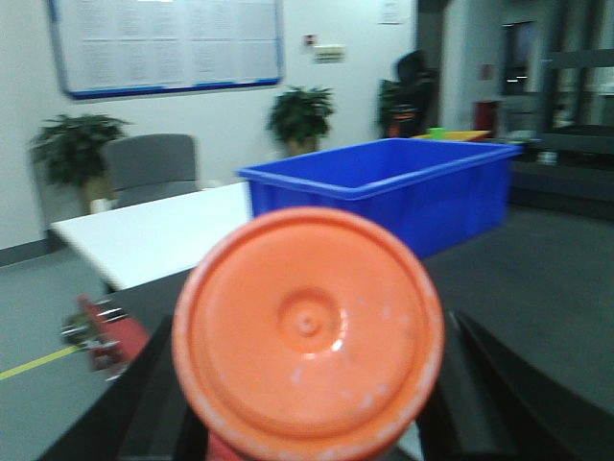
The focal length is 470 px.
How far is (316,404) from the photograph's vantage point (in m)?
0.09

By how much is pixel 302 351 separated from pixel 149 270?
3.258 feet

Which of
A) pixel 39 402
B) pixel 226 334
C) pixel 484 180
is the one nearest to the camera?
pixel 226 334

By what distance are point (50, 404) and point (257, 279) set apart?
8.143ft

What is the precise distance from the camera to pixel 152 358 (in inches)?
3.98

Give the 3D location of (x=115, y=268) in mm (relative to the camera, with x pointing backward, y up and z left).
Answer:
(-1046, -118, 417)

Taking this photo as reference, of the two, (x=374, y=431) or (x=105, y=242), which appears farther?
(x=105, y=242)

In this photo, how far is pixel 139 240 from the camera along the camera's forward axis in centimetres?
123.7

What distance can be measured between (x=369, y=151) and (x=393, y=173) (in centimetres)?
9.5

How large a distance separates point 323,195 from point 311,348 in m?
0.66

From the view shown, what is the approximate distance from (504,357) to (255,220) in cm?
6.0

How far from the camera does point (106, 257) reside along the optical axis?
3.681 feet

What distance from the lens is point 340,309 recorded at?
0.337ft

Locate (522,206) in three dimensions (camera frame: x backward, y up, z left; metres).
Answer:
(-1.149, 0.018, -0.521)

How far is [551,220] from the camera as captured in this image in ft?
3.43

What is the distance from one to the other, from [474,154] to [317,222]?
97.9cm

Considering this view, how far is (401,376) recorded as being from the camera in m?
0.09

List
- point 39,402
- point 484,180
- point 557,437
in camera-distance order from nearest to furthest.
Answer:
1. point 557,437
2. point 484,180
3. point 39,402

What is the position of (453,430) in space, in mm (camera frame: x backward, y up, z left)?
(-85, -38, -26)

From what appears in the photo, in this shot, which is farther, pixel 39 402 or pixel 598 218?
pixel 39 402

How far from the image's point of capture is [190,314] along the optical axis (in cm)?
9.7

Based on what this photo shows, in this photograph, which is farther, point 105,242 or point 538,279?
point 105,242

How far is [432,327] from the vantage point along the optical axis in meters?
0.10
